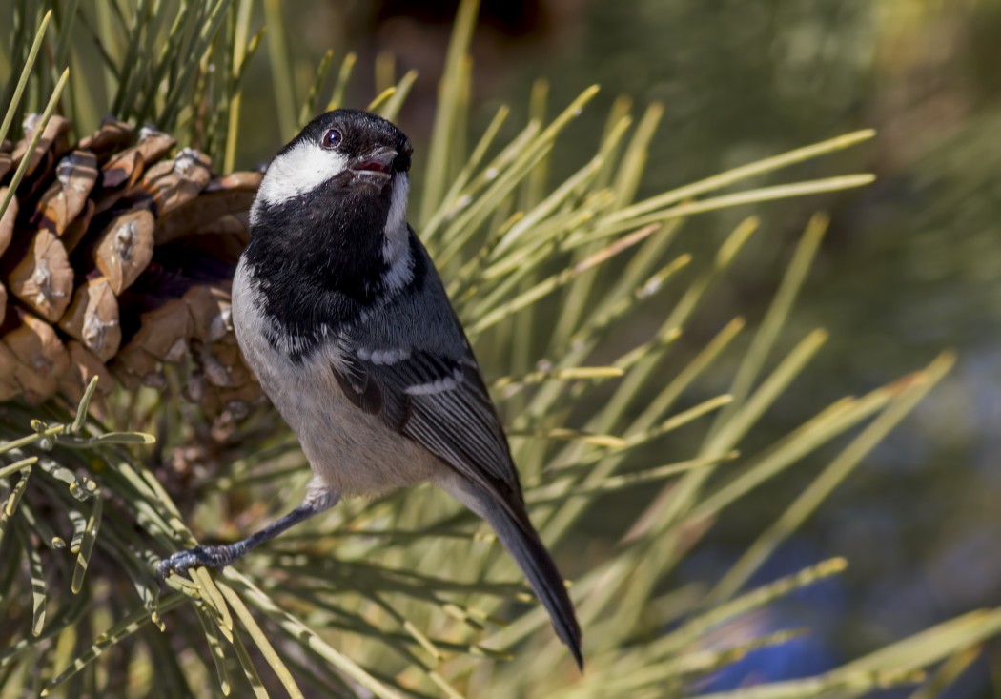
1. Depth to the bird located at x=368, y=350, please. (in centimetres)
31.6cm.
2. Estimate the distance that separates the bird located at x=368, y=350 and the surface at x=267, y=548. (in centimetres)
4.1cm.
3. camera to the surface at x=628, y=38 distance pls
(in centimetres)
37.8cm.
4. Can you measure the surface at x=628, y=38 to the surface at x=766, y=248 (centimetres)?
5.5cm.
